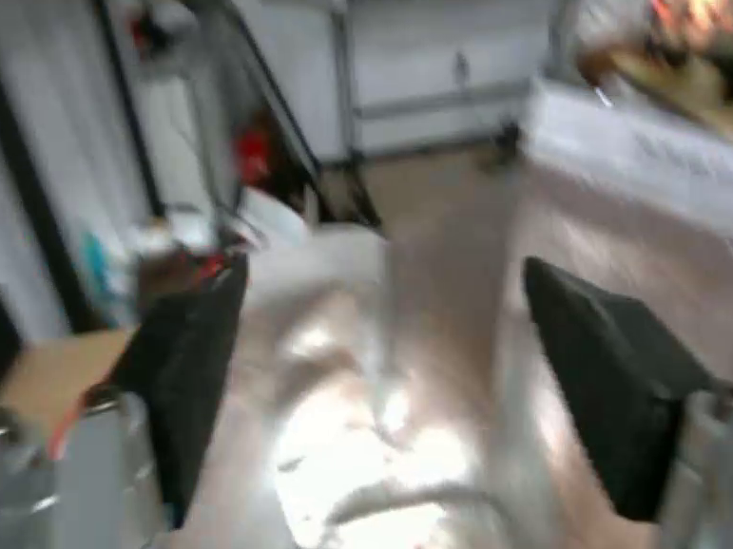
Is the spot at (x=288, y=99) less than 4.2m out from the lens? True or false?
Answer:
true
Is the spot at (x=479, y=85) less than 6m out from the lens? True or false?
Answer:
true
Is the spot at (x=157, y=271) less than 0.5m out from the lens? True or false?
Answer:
false
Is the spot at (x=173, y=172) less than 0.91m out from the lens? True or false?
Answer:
false
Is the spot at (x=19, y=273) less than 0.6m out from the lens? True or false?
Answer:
false
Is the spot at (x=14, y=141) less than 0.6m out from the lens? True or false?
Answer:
false
